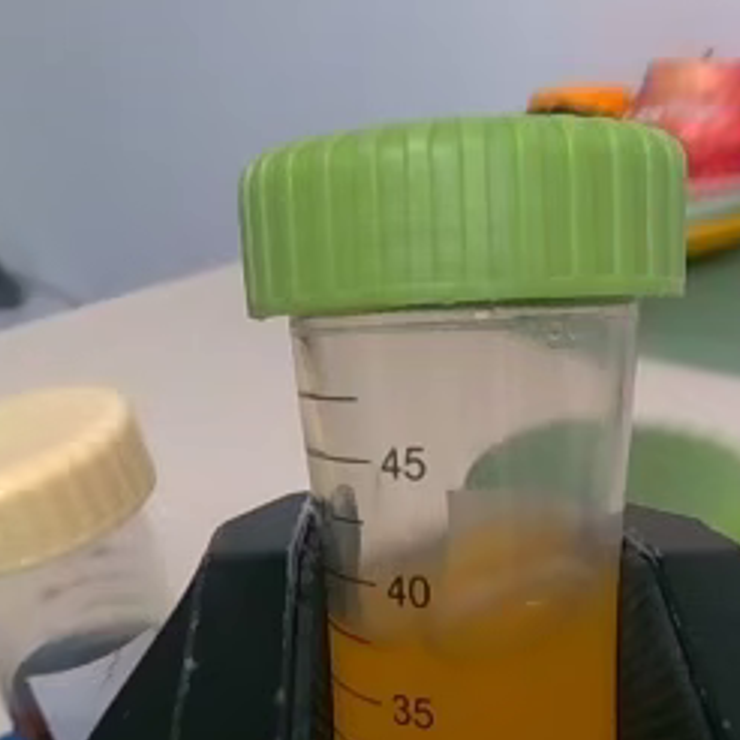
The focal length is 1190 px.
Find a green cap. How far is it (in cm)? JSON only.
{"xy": [461, 209], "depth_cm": 7.3}
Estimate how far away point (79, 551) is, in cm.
14.6
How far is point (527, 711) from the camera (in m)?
0.087
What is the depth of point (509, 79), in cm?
72.6
